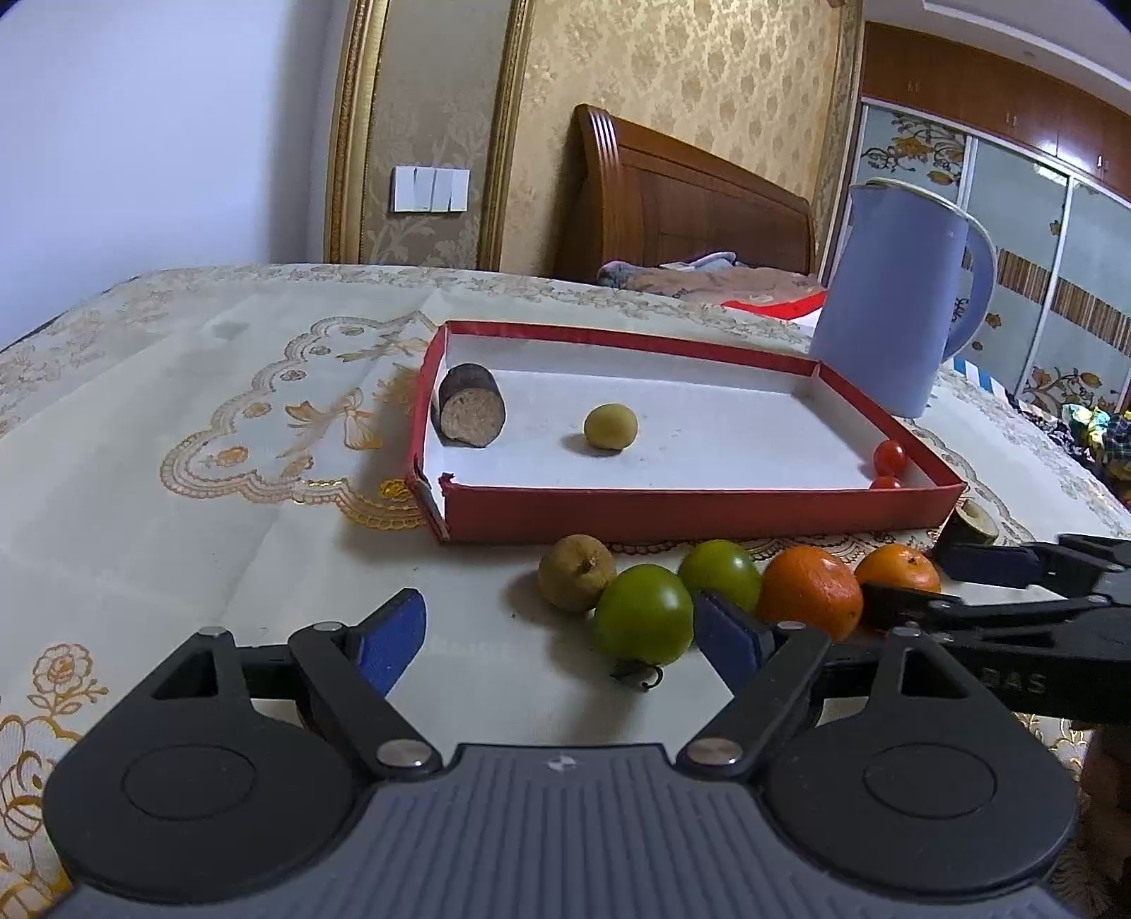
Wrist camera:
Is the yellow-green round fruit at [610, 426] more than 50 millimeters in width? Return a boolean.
false
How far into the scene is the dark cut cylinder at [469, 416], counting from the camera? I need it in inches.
10.5 inches or so.
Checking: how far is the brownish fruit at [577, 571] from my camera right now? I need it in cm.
Depth: 18.0 centimeters.
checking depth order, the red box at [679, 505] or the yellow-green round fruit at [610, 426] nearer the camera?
The red box, by the look of it.
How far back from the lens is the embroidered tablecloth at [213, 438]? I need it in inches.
9.7 inches.
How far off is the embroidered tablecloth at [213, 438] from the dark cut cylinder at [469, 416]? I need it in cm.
Roughly 14.7 centimeters.
